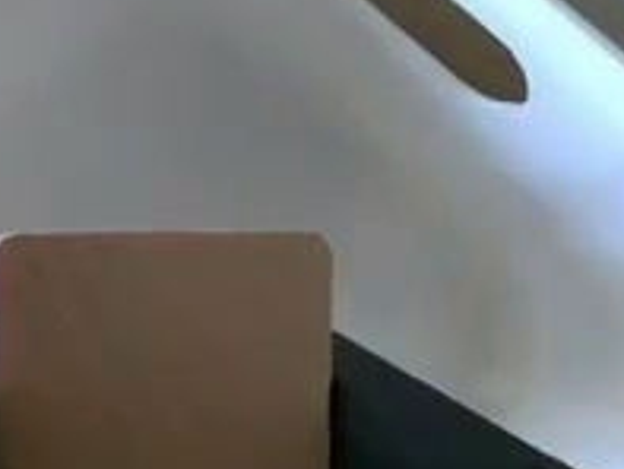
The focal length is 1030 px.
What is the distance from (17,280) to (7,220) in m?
0.115

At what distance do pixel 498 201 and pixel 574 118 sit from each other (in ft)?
0.138

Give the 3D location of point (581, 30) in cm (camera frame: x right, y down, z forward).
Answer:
(3.0, -2.4, 13.1)

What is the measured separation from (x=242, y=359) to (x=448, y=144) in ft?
0.323

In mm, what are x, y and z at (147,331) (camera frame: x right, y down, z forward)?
(-14, 8, 88)

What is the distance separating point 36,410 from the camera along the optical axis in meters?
0.086

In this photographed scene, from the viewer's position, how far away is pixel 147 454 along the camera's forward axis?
88 millimetres

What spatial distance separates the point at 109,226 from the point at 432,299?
6.2cm

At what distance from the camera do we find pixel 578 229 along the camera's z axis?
167mm

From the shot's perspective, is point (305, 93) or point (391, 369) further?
point (305, 93)

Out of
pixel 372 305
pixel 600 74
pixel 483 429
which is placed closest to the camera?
pixel 483 429

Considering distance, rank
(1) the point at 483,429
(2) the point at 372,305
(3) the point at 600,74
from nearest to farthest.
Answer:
1. (1) the point at 483,429
2. (3) the point at 600,74
3. (2) the point at 372,305

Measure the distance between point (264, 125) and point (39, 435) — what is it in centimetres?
12.5

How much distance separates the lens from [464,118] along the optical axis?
16.9cm

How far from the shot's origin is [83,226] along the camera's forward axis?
197 millimetres

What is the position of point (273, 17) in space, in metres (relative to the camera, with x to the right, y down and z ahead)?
(-0.008, -0.040, 0.192)

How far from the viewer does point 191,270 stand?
8.9cm

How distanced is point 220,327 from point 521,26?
67mm

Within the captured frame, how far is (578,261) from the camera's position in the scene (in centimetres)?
17.3

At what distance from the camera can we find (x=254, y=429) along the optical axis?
9.0 centimetres

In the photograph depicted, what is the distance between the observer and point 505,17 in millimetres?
138

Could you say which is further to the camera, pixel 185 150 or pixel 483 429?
pixel 185 150
